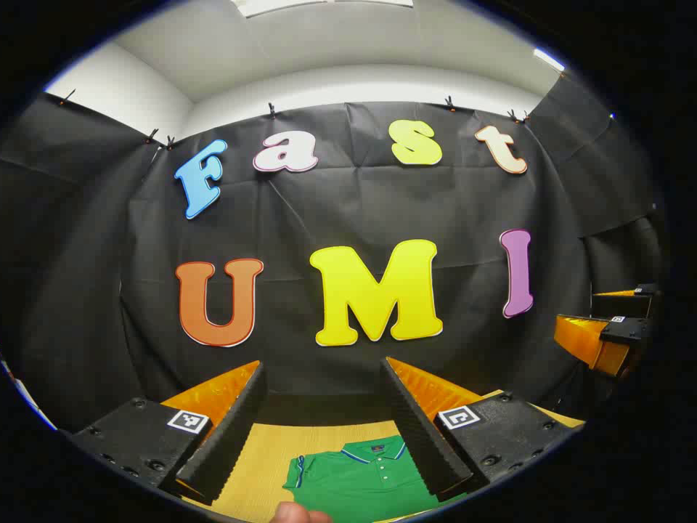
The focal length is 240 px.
Question: Report the depth value at point (457, 176). Use cm. Number only.
Answer: 66.7

Question: Report the depth value at point (337, 345). Use cm. Number only.
Answer: 54.4

Question: Does point (366, 290) appear deeper in the image than point (308, 196)? Return a boolean.
Answer: False

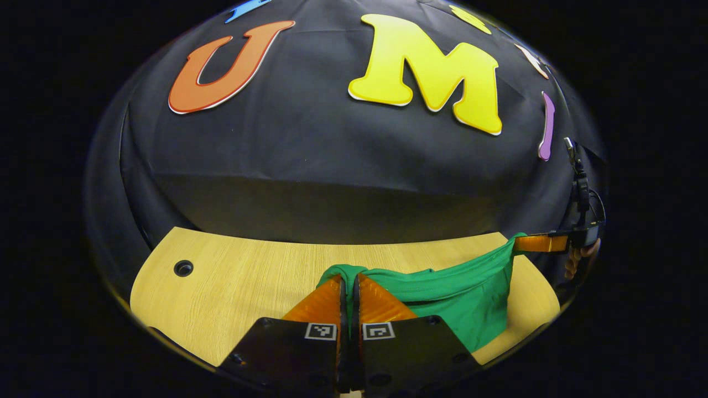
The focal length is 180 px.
Question: Report the depth value at the table near (243, 282). Use cm. Number only.
Answer: 24.0

Question: Report the depth value at point (233, 186). Use cm. Number only.
Answer: 27.5

Question: Does point (229, 183) appear deeper in the image than point (380, 242)? Return a boolean.
Answer: False

